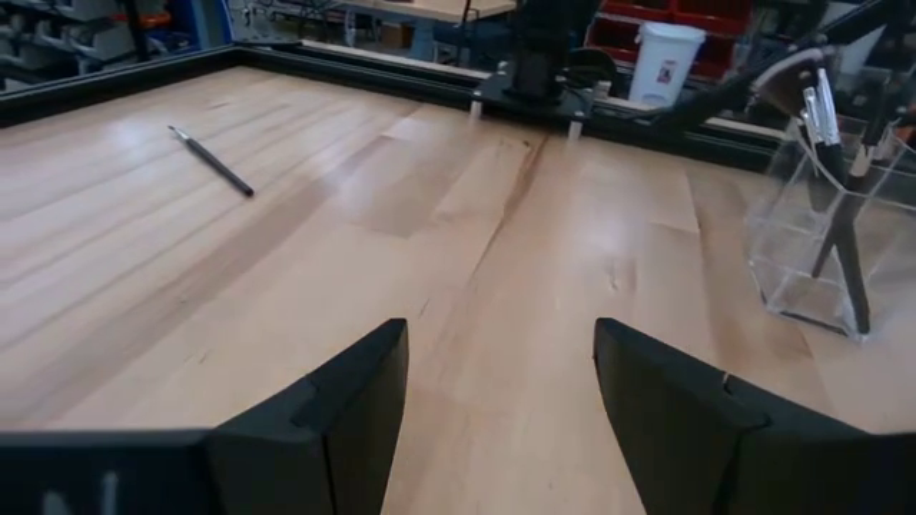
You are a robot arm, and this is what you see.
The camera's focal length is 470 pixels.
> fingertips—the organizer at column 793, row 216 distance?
25.8 centimeters.
